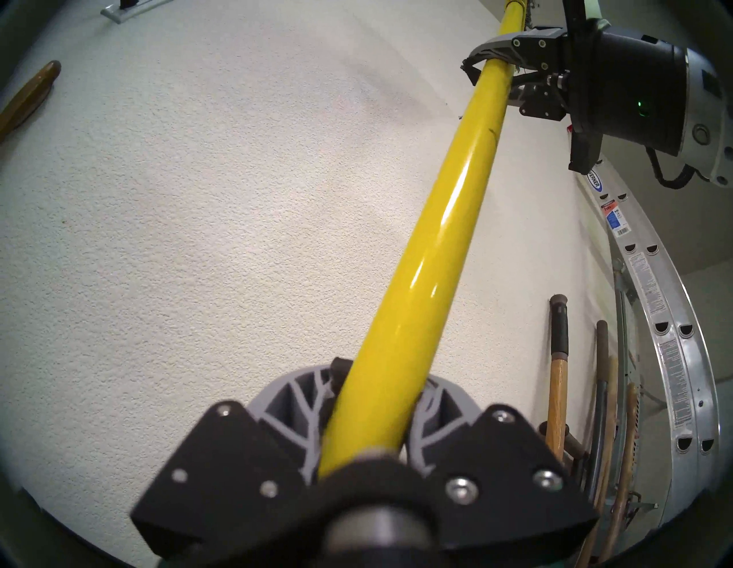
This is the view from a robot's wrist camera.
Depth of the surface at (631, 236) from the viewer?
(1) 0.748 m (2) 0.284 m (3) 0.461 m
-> 1
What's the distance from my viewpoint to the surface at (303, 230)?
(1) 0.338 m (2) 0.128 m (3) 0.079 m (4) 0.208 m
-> 1
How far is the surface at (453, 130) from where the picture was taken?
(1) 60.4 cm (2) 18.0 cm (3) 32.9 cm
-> 1
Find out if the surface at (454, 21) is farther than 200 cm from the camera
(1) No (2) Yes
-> 1
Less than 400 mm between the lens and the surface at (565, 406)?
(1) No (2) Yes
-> 1
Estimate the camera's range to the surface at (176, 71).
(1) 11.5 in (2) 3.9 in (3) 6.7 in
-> 1
